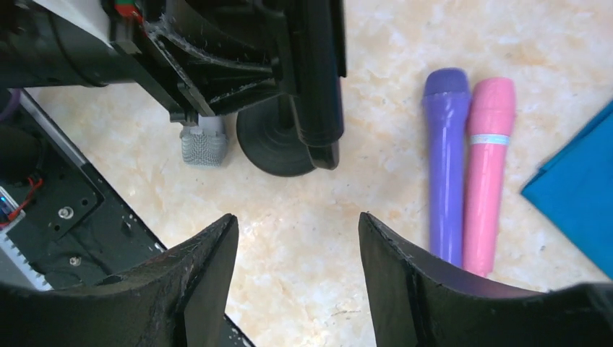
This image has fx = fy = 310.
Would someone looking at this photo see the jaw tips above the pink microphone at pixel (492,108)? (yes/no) no
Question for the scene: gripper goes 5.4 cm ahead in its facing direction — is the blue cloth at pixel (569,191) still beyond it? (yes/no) yes
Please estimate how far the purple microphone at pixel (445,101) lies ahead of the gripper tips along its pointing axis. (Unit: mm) approximately 177 mm
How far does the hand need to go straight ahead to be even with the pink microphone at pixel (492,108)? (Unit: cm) approximately 17.4 cm
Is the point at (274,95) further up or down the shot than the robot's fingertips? up
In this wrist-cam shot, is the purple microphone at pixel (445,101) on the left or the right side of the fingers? right
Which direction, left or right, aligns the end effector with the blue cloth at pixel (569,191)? right
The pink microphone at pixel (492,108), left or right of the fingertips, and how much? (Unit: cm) 19.3 cm to the right
